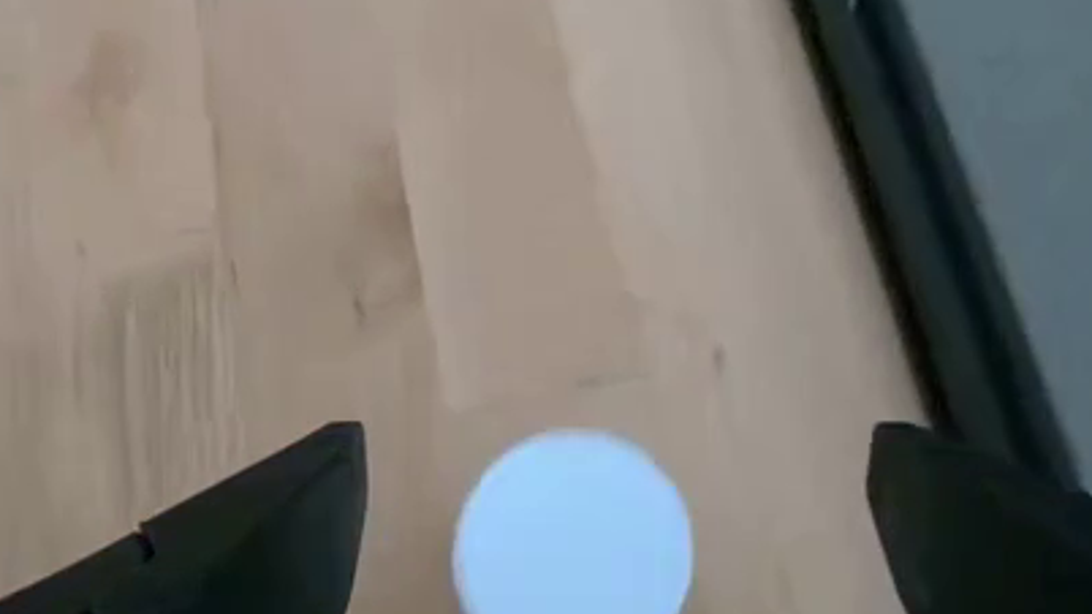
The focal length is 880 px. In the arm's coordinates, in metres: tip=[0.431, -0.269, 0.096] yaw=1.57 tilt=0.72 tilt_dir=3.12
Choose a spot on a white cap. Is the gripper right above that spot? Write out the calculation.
White cap: at (574, 533)
Where the gripper would land: (594, 490)
Error right in the image ≈ -0.004 m
Error up in the image ≈ -0.007 m
Image right, in the arm's axes = (cos(yaw), sin(yaw)) = (cos(1.57), sin(1.57)) = (0.001, 1.000)
Image up, in the arm's axes = (-sin(yaw), cos(yaw)) = (-1.000, 0.001)
Move = error right × image right + error up × image up = -0.004 × (0.001, 1.000) + (-0.007) × (-1.000, 0.001) = (0.007, -0.004) m
Target = tip + move = (0.431, -0.269) + (0.007, -0.004) = (0.438, -0.273) m
Distance to move = √(0.007² + (-0.004)²) = 0.008 m
Lined up (within 0.02 m)? 0.008 < 0.02, so yes
